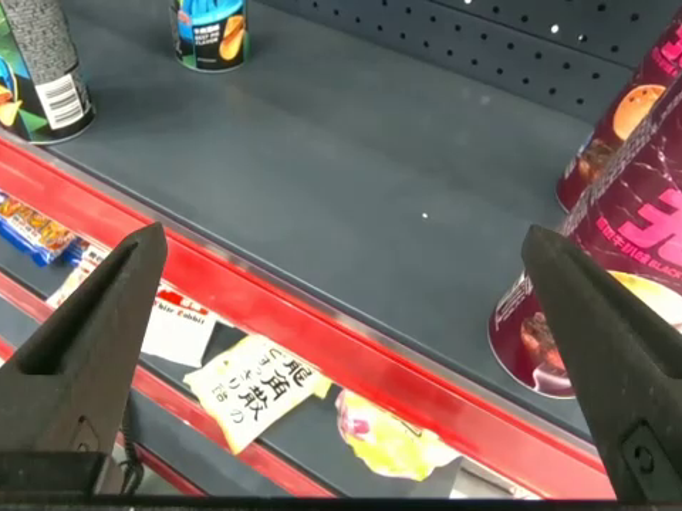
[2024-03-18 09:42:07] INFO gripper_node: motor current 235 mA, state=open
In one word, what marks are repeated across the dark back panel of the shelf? Holes
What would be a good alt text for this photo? A gripper reaches toward a dark store shelf with a red front edge, with snack canisters on it and packets on the shelf below.
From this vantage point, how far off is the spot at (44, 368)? About 7.7 centimeters
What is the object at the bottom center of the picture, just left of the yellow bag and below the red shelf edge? It is a cream-colored packet with large black Asian characters printed on it.
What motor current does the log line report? 235 mA
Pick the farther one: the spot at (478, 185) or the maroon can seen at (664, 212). The spot at (478, 185)
